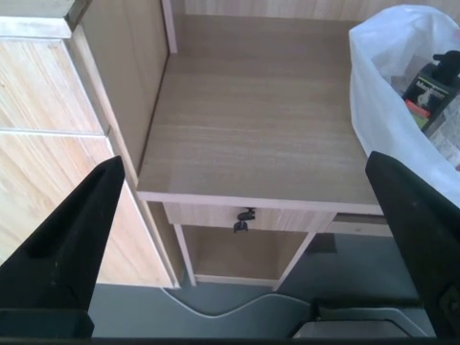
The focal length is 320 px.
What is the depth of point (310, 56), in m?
0.629
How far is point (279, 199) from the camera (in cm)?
44.9
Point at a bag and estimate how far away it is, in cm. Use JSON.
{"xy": [411, 33], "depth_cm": 52.2}
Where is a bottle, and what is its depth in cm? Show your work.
Location: (437, 85)
Endpoints: (420, 70), (451, 99)
Size in the image = sqrt((451 - 420)^2 + (99 - 70)^2) = 42 px
Real size ≈ 5.9 cm
Depth = focal length * real size / size in the image = 320 * 5.9 / 42 = 45.0 cm
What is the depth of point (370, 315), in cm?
101.8
